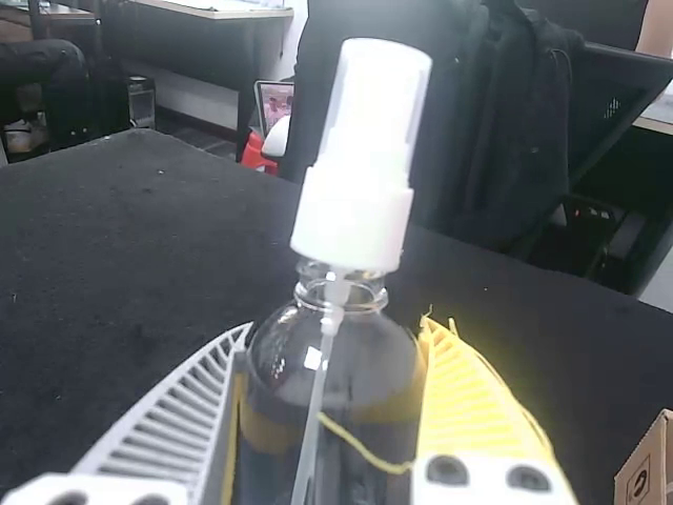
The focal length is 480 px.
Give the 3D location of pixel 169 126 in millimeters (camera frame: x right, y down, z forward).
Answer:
(-792, -616, 2453)

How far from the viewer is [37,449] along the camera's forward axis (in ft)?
0.81

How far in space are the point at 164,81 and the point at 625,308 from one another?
7.839 ft

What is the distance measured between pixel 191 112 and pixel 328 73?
193.8cm

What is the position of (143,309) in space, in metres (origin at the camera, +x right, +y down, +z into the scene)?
(-0.130, 0.045, 0.344)

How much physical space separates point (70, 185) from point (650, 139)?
1543 mm

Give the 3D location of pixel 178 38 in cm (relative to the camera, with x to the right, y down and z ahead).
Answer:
(-67.0, -95.6, 220.0)

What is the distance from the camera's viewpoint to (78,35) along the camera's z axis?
6.370 feet

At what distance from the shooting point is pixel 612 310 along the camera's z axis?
1.440 feet

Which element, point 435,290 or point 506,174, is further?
point 506,174

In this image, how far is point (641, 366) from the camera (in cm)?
37.7

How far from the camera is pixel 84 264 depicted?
37.7 centimetres

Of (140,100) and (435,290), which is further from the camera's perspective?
(140,100)

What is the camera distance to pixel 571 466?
0.29m

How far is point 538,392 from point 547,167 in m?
0.35

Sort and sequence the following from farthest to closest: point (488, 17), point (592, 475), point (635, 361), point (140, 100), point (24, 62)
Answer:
point (140, 100), point (24, 62), point (488, 17), point (635, 361), point (592, 475)

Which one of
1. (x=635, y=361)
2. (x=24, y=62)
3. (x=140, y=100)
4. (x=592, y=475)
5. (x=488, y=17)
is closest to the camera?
(x=592, y=475)

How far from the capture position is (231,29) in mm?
2129

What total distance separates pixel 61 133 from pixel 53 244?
5.909 ft

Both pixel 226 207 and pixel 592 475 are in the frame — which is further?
pixel 226 207

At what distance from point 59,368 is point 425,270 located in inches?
11.89

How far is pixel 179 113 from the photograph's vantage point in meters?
2.46

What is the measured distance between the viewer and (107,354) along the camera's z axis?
306 millimetres
